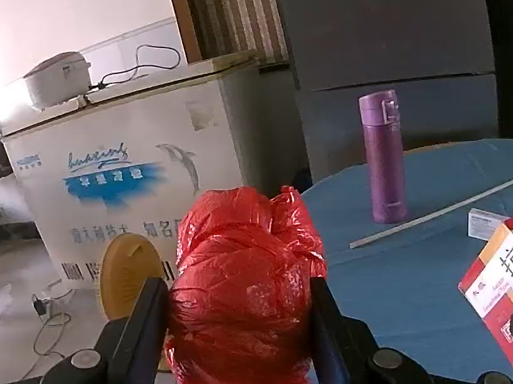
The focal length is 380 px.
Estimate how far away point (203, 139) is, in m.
1.205
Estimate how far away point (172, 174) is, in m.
1.288
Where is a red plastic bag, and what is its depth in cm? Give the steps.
Pixel: (247, 251)
Opposite edges: (170, 304), (307, 320)
Size in pixels = sqrt((307 - 170)**2 + (320 - 304)**2) = 138 px
Actual size ~ 3.9 cm
Distance = focal length * actual size / size in pixels = 380 * 3.9 / 138 = 10.7 cm
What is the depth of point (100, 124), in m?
1.293
